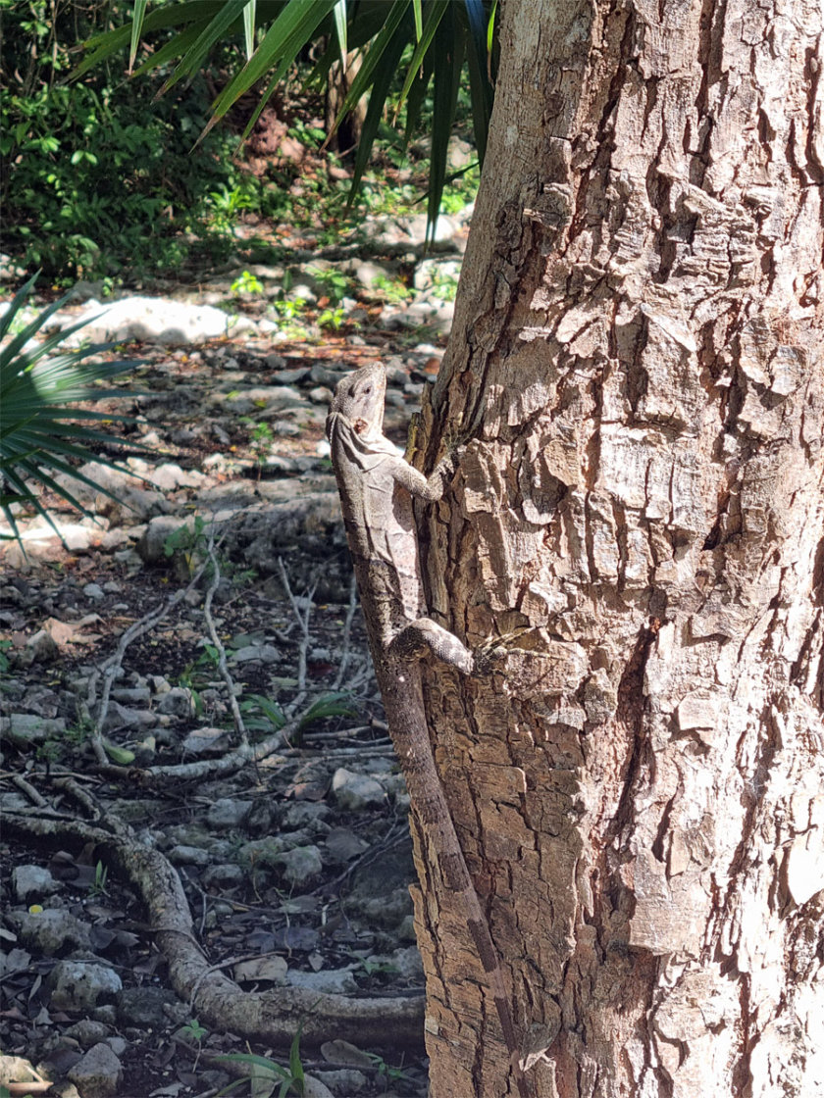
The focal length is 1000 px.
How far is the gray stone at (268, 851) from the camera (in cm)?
308.8
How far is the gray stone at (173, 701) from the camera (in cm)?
389.3
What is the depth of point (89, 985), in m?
2.598
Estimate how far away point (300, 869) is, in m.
3.062
